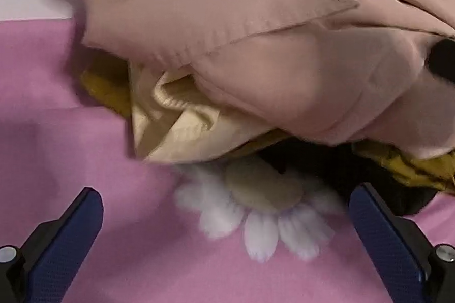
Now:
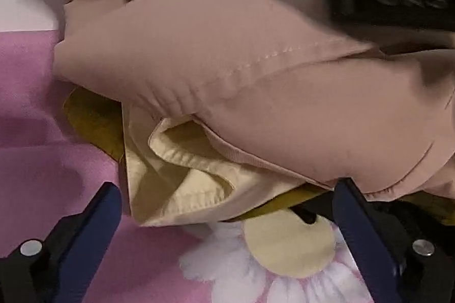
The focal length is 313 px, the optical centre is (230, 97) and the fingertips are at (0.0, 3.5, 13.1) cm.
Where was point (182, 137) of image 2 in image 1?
[177, 90]
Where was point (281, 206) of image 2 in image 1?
[255, 148]
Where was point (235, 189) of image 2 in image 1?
[216, 123]
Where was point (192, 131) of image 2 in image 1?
[185, 85]
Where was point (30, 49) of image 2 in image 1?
[52, 34]
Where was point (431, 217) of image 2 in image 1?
[391, 175]
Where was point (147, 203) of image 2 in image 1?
[148, 140]
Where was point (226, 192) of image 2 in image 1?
[209, 125]
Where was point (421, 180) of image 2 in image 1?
[360, 124]
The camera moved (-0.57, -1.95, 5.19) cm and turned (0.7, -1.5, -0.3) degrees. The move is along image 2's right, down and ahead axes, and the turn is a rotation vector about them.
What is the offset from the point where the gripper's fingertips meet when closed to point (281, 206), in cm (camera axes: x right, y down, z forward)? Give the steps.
Same point in image 1: (255, 148)
Lens distortion: too large to triangulate
Depth by eye: about 14.7 cm
Right of the camera: about 2.6 cm
Down from the camera: about 5.4 cm
From the fingertips = (right, down, depth) - fingertips = (2.6, 5.4, 14.7) - (0.0, 3.5, 13.1) = (2.6, 1.9, 1.6) cm
Between the fingers? no
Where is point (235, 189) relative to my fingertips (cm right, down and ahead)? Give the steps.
Same point in image 1: (216, 123)
Lens distortion: small
Without the rotation = (216, 123) rotated by (-0.7, 1.5, 0.3) degrees = (224, 127)
Shift in y = 127 - 189 = -62 px
Pixels from centre = 127 - 97 = 30 px
Depth = (focal length * move down - pixels from centre * move ahead) / shift = (313 * (-1.95) - 30 * 5.19) / (-62) = (-610.35 - 155.7) / (-62) = -766.05 / (-62) = 12.4 cm
Right of the camera: about 0.2 cm
Down from the camera: about 3.8 cm
From the fingertips = (right, down, depth) - fingertips = (0.2, 3.8, 12.4) - (0.0, 3.5, 13.1) = (0.2, 0.3, -0.7) cm
Between the fingers? yes
